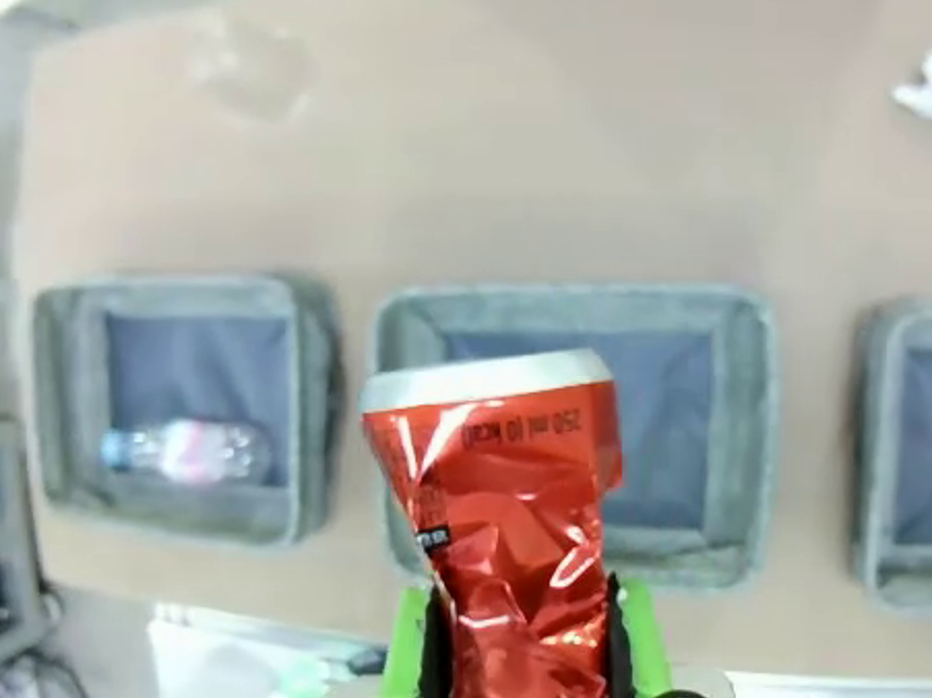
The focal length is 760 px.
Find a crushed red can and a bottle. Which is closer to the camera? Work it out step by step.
Crushed red can: pixel (496, 451), depth ≈ 14.1 cm
Bottle: pixel (193, 453), depth ≈ 62.8 cm
Depths: 14.1 < 62.8
Closer: crushed red can
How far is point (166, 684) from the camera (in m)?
0.90
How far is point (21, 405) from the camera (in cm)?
182.2
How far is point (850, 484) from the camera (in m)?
0.56
